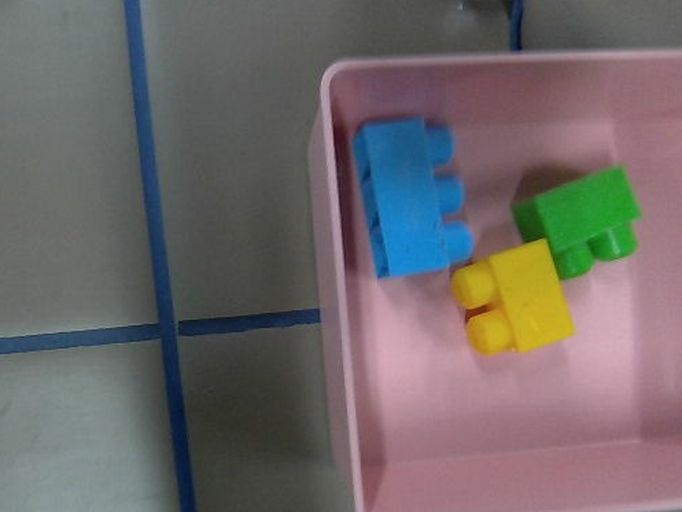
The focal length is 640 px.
What's the z-distance of the block at (398, 154) from the camera? 0.381 m
How far should the jaws open to grab the block at (398, 154)? 0.060 m
The block at (398, 154): how long? 0.092 m
